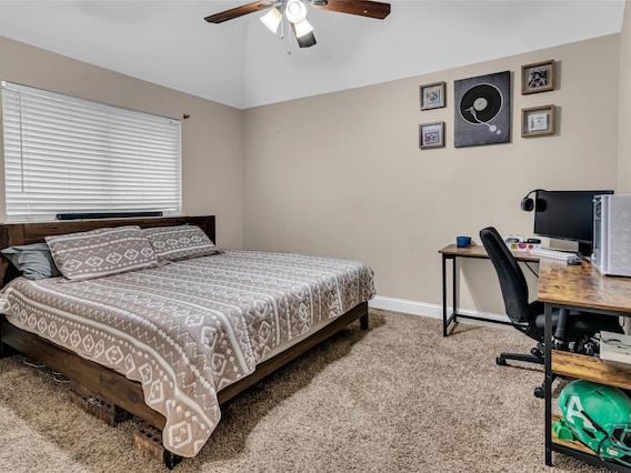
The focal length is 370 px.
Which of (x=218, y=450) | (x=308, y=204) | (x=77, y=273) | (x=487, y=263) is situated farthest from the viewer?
(x=308, y=204)

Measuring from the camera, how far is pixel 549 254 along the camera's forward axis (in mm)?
2561

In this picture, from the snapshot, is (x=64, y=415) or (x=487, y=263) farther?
(x=487, y=263)

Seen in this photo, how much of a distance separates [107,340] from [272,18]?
2214mm

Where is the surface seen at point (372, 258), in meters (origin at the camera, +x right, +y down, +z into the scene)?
(0.62, 0.23, 3.97)

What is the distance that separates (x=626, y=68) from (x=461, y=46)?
1.26 meters

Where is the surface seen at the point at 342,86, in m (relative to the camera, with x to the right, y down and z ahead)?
(0.30, -1.62, 3.99)

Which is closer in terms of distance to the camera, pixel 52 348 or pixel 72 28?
pixel 52 348

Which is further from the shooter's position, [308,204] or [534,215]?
[308,204]

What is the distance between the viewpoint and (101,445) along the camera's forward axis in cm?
180

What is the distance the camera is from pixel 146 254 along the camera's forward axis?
3.15 m

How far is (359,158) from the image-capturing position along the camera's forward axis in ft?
13.0

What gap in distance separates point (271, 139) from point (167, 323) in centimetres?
330

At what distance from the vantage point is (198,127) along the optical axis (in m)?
4.30

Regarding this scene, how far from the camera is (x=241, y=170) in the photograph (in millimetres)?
4882

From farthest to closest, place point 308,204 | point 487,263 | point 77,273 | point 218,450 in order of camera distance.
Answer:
point 308,204 → point 487,263 → point 77,273 → point 218,450

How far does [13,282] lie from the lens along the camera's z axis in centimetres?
269

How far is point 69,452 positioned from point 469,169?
3416 millimetres

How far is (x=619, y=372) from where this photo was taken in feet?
4.87

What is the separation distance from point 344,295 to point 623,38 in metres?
2.72

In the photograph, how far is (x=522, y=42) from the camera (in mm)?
3006

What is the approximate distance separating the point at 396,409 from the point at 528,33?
3.06 meters

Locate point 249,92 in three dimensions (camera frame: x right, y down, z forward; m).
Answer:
(-0.81, -1.78, 4.61)
